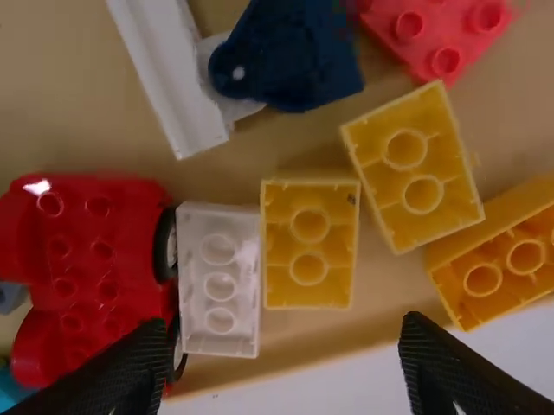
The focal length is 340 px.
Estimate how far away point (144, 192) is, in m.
0.12
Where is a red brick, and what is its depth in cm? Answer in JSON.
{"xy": [433, 35], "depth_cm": 10.4}
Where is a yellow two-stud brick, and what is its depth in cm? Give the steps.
Position in the image: (309, 245)
Opposite edges: (263, 243), (357, 243)
Span in pixels = 357 - 263 = 94 px
Physical span ≈ 3.2 cm
Depth = focal length × physical span / span in pixels = 340 × 3.2 / 94 = 11.6 cm
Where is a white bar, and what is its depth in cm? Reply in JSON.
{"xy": [169, 73], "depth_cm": 8.4}
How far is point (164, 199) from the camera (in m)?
0.12
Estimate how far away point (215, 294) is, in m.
0.13
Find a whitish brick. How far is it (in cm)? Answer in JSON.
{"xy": [218, 282], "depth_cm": 13.3}
